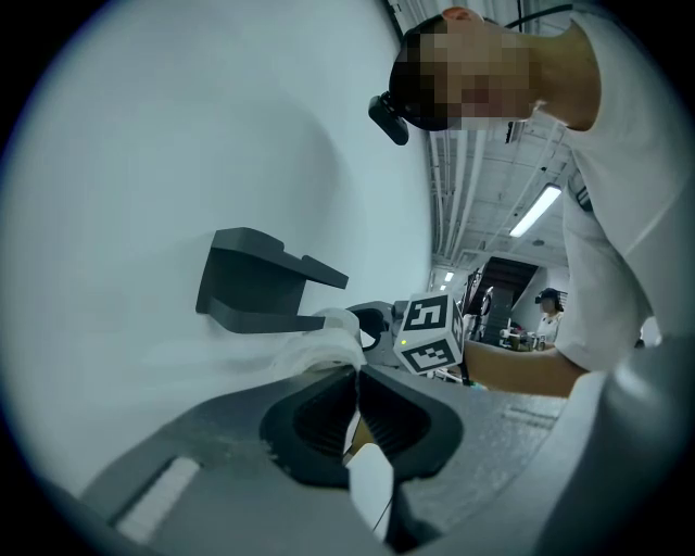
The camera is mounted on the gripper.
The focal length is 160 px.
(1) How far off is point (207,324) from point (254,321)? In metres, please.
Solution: Just about 0.095 metres.
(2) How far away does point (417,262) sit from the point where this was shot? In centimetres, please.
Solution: The depth is 154.1 centimetres.
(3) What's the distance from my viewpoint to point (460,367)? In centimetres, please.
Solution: Depth: 21.7 centimetres.
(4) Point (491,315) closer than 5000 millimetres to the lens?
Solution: yes
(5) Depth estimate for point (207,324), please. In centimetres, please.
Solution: Close to 16.5 centimetres.
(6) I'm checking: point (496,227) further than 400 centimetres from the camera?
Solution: no
